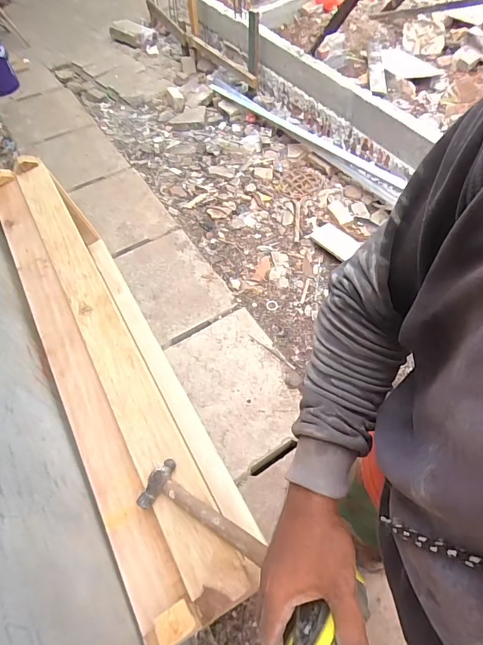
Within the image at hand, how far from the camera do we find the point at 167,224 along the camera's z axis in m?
2.033

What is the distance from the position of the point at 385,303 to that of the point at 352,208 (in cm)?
177.2

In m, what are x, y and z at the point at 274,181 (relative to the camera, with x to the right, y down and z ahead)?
(0.188, -0.803, 2.137)

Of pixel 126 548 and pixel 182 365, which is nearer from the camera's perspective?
pixel 126 548

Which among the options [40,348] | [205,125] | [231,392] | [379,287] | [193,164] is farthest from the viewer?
[205,125]

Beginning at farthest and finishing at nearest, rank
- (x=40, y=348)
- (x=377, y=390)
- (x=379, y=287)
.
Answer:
(x=40, y=348) > (x=377, y=390) > (x=379, y=287)

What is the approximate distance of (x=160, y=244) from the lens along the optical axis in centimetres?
193.7

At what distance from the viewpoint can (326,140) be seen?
7.181 feet

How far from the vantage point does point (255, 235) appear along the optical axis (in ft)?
6.342

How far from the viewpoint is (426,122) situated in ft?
6.315

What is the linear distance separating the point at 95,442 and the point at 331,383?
0.709 m

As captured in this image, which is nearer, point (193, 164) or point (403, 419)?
point (403, 419)

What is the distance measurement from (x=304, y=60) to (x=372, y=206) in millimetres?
1017

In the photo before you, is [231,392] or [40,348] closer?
[40,348]

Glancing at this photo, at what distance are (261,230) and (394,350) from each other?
164.0 centimetres

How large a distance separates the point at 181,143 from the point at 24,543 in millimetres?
2382

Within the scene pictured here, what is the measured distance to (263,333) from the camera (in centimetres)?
161.1

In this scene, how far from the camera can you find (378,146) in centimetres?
200.4

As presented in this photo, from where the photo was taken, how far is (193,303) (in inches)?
68.56

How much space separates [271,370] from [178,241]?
2.845ft

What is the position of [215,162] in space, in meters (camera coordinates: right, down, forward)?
(-0.158, -0.972, 2.300)

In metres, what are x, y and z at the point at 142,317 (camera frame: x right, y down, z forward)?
(-0.419, -0.026, 1.659)

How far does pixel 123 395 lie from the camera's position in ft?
3.082
